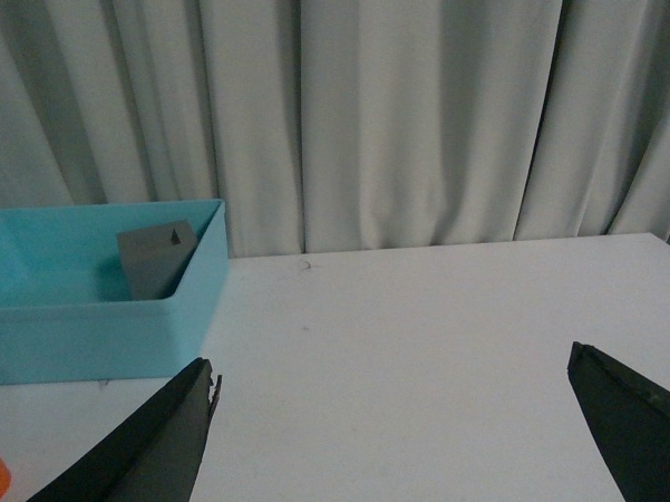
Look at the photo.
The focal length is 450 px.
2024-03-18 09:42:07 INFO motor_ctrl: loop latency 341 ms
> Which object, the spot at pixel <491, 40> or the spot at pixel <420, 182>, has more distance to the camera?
The spot at pixel <420, 182>.
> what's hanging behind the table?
pale grey curtains
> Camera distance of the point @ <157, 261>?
51.1 cm.
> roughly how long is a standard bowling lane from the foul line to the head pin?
it's about 60 feet, or a bit over 18 metres.
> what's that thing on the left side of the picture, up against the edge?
it's a light blue open-topped box or bin with a dark grey block in it.
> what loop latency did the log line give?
the log line gave a loop latency of 341 ms.
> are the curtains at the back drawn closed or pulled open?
they're drawn closed across the whole background.
